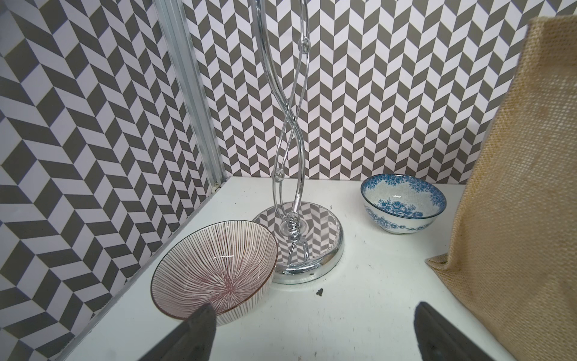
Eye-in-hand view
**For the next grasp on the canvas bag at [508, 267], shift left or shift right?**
right

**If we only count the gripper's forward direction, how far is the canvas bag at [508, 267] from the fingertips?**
approximately 6.4 centimetres

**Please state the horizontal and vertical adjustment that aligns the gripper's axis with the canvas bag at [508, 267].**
right: 17.9 centimetres, down: 4.7 centimetres

